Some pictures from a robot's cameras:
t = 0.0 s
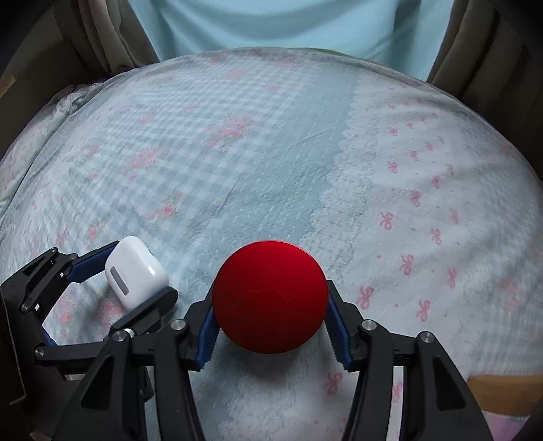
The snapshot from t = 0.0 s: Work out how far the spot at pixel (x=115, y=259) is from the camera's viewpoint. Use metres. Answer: It's roughly 0.127 m from the lens.
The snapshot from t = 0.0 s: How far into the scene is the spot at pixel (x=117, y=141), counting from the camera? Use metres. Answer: Close to 0.224 m.
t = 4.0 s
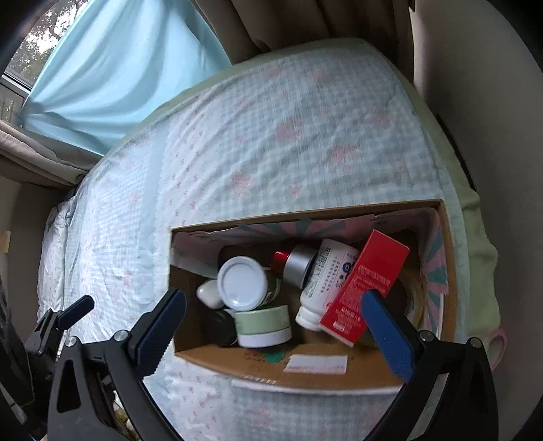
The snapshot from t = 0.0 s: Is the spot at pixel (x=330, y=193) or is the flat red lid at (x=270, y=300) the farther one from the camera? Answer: The spot at pixel (x=330, y=193) is further.
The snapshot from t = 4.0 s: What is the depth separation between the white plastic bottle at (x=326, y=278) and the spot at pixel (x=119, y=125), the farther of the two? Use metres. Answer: Roughly 0.574 m farther from the camera.
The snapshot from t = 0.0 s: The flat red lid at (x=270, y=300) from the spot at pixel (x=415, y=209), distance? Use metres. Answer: About 0.142 m.
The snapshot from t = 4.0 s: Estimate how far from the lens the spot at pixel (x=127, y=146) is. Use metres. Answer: Depth: 0.565 m.
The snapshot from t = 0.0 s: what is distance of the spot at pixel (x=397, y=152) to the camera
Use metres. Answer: Its depth is about 0.168 m.
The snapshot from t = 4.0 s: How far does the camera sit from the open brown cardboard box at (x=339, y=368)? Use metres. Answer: Maybe 0.170 m.
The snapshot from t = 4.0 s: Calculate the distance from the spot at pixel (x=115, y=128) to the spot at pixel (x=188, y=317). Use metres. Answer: Around 1.155 m, point to point.
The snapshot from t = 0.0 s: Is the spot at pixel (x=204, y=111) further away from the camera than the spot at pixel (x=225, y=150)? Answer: yes
